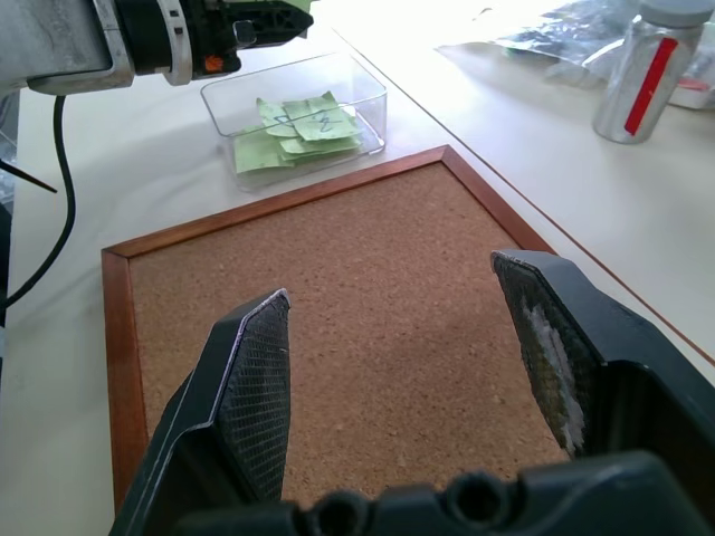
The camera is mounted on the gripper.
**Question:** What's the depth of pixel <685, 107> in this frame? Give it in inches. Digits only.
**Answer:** 16.5

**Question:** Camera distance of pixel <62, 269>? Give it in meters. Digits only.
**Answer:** 0.321

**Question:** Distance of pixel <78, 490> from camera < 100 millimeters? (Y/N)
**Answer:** N

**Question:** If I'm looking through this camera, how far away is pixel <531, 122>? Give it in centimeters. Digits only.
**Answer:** 41.5

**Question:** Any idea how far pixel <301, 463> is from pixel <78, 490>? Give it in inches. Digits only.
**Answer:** 4.4

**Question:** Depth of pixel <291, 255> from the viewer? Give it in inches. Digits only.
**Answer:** 12.5

